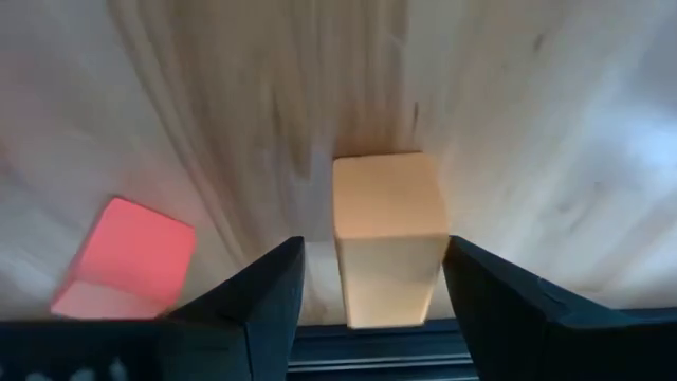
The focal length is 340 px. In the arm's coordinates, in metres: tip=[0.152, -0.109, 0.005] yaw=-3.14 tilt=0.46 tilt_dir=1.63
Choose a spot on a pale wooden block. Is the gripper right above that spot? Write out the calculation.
Pale wooden block: at (386, 249)
Spot straight below the gripper: (378, 250)
Gap right in the image: about 0.000 m
Gap up in the image: about 0.017 m
Image right, in the arm's axes = (cos(yaw), sin(yaw)) = (cos(-3.14), sin(-3.14)) = (-1.000, -0.002)
Image up, in the arm's axes = (-sin(yaw), cos(yaw)) = (0.002, -1.000)
Move = gap right * image right + gap up * image up = 0.000 * (-1.000, -0.002) + 0.017 * (0.002, -1.000) = (0.000, -0.017) m
Target = tip + move = (0.152, -0.109) + (0.000, -0.017) = (0.152, -0.126) m
Distance to move = sqrt(0.000^2 + (-0.017)^2) = 0.017 m
Lined up (within 0.02 m)? 0.017 < 0.02, so yes
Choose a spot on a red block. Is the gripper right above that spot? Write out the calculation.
Red block: at (125, 259)
Spot straight below the gripper: (378, 250)
Gap right in the image: about -0.078 m
Gap up in the image: about 0.002 m
Image right, in the arm's axes = (cos(yaw), sin(yaw)) = (cos(-3.14), sin(-3.14)) = (-1.000, -0.002)
Image up, in the arm's axes = (-sin(yaw), cos(yaw)) = (0.002, -1.000)
Move = gap right * image right + gap up * image up = -0.078 * (-1.000, -0.002) + 0.002 * (0.002, -1.000) = (0.078, -0.002) m
Target = tip + move = (0.152, -0.109) + (0.078, -0.002) = (0.230, -0.111) m
Distance to move = sqrt(0.078^2 + (-0.002)^2) = 0.078 m
Lined up (within 0.02 m)? 0.078 >= 0.02, so no
